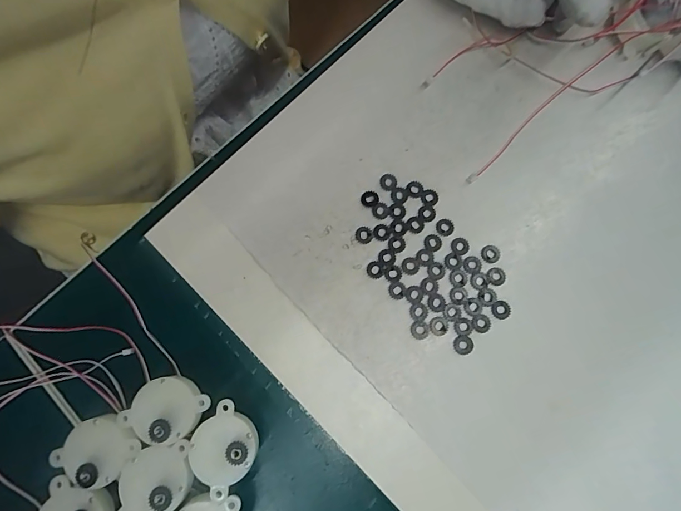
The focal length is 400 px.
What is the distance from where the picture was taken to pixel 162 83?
0.23 metres

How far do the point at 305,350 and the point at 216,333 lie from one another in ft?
0.18

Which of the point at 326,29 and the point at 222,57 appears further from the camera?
the point at 326,29

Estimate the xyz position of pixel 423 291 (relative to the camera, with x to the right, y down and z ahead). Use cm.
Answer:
(4.9, 2.1, 23.5)

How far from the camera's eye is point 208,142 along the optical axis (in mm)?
317

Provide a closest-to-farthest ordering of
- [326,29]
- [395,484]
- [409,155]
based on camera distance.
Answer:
1. [395,484]
2. [409,155]
3. [326,29]

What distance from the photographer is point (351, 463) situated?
0.723 feet

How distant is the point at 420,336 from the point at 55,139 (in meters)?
0.23

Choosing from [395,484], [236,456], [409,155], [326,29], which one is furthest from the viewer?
[326,29]

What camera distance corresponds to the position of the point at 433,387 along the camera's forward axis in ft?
0.75

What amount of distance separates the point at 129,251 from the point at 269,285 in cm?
8.8

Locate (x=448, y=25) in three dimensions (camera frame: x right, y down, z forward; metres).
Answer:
(0.072, -0.153, 0.264)

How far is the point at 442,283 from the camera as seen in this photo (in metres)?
0.24

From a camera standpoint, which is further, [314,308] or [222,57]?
[222,57]

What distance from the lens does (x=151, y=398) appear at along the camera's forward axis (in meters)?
0.20

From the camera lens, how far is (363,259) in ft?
0.79

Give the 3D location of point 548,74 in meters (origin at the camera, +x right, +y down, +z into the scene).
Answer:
(0.135, -0.117, 0.258)

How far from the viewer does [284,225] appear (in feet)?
0.80

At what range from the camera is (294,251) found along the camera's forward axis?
9.45 inches

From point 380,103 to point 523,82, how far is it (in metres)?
0.09

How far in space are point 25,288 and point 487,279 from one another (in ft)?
4.17

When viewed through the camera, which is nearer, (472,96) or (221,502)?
(221,502)

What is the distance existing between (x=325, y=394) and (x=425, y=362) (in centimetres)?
6.0
